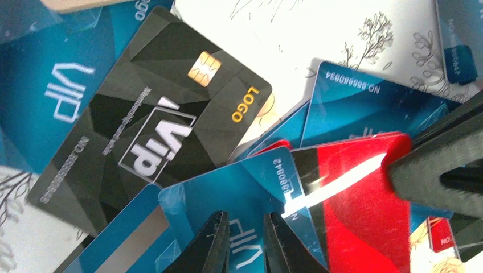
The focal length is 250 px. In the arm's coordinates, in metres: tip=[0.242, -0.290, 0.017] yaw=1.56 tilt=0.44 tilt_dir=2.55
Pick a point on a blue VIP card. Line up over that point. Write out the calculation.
Blue VIP card: at (247, 189)
Spot straight below the gripper: (245, 222)
Offset right in the picture ≈ 0.001 m
Offset up in the picture ≈ 0.013 m
Picture right, in the arm's axes = (cos(yaw), sin(yaw)) = (cos(1.56), sin(1.56)) = (0.011, 1.000)
Picture up, in the arm's axes = (-sin(yaw), cos(yaw)) = (-1.000, 0.011)
Move = offset right × picture right + offset up × picture up = 0.001 × (0.011, 1.000) + 0.013 × (-1.000, 0.011) = (-0.013, 0.001) m
Goal = tip + move = (0.242, -0.290) + (-0.013, 0.001) = (0.229, -0.289) m
Distance to move = √((-0.013)² + 0.001²) = 0.013 m
Lined up already (within 0.02 m)? 0.013 < 0.02, so yes
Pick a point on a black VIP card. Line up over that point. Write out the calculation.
Black VIP card: at (166, 119)
Spot straight below the gripper: (245, 222)
Offset right in the picture ≈ -0.029 m
Offset up in the picture ≈ 0.041 m
Picture right, in the arm's axes = (cos(yaw), sin(yaw)) = (cos(1.56), sin(1.56)) = (0.011, 1.000)
Picture up, in the arm's axes = (-sin(yaw), cos(yaw)) = (-1.000, 0.011)
Move = offset right × picture right + offset up × picture up = -0.029 × (0.011, 1.000) + 0.041 × (-1.000, 0.011) = (-0.041, -0.029) m
Goal = tip + move = (0.242, -0.290) + (-0.041, -0.029) = (0.201, -0.319) m
Distance to move = √((-0.041)² + (-0.029)²) = 0.050 m
Lined up already (within 0.02 m)? 0.050 ≥ 0.02, so no
